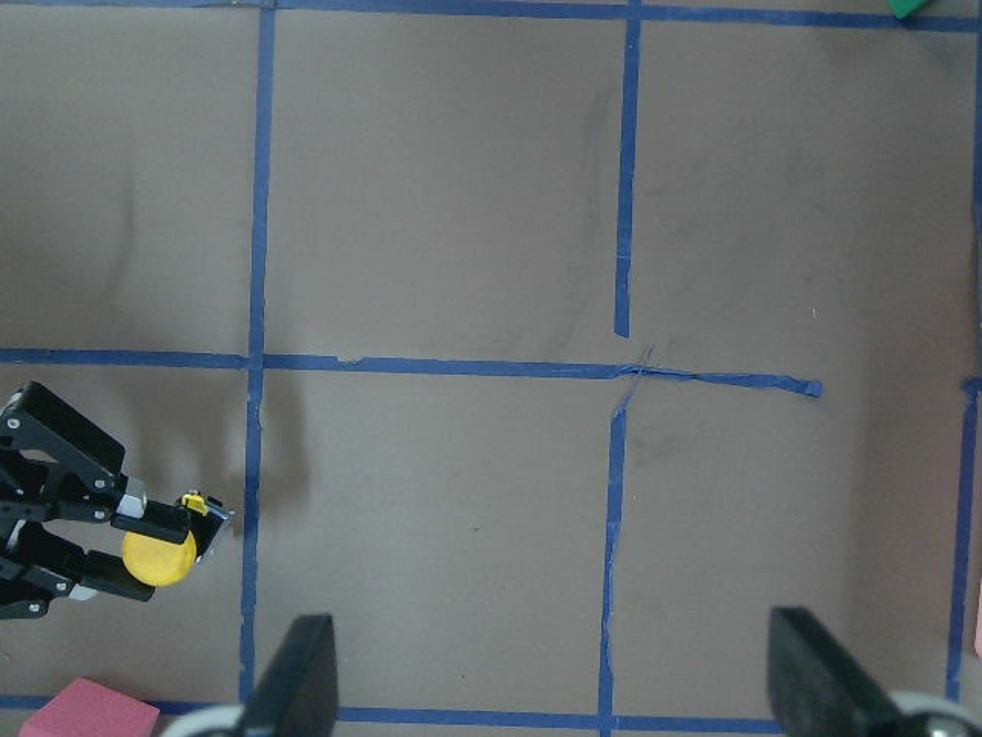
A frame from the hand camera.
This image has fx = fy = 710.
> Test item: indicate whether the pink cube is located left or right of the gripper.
Left
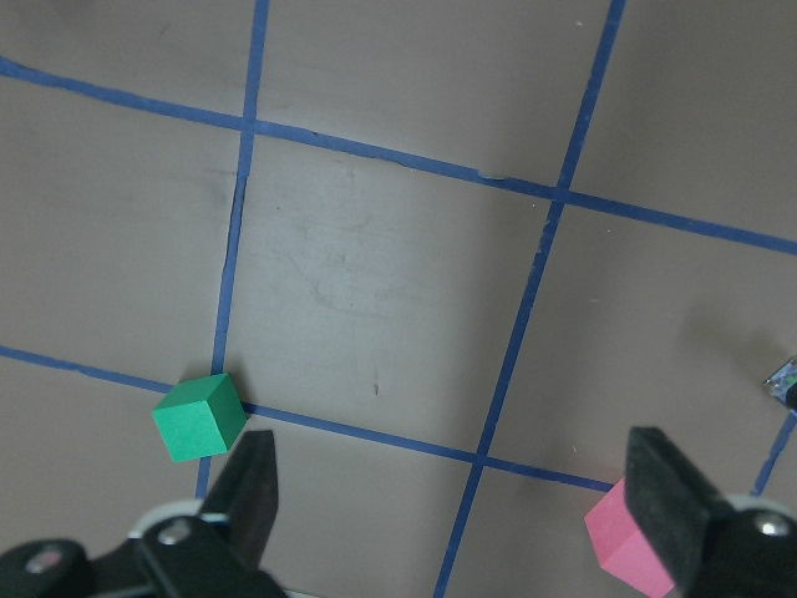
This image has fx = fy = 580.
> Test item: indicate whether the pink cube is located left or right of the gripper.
Right
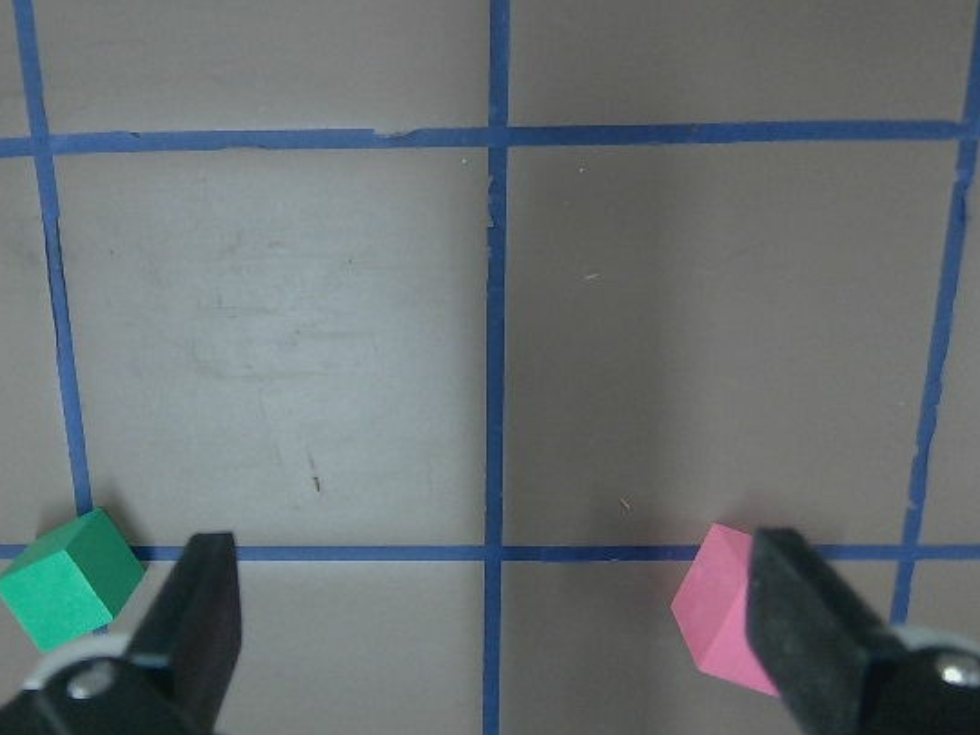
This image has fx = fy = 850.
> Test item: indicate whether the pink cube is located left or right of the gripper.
Right
